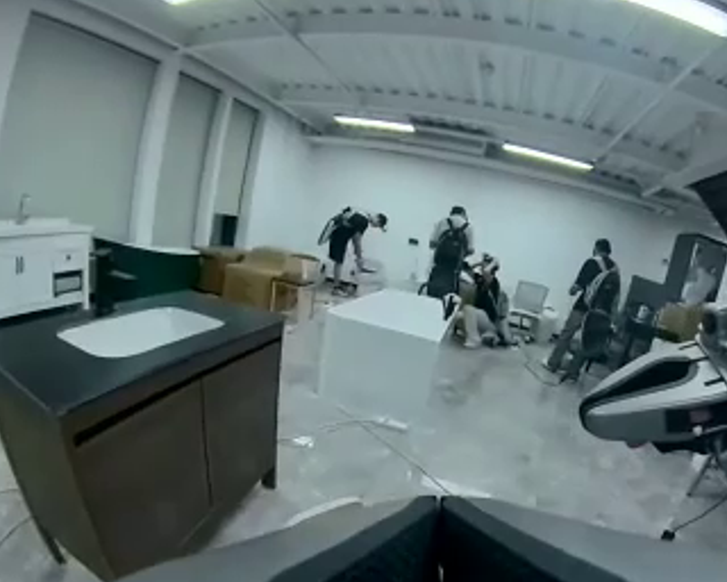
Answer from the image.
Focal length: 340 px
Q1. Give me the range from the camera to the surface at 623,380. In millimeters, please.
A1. 205 mm

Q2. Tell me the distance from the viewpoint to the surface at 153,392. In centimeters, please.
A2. 69.6 cm

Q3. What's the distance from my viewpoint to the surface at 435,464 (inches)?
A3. 63.7 in

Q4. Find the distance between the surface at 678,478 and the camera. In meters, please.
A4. 1.479 m

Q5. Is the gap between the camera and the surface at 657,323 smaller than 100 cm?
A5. No

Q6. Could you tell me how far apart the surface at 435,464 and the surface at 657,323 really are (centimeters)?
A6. 291.0 cm

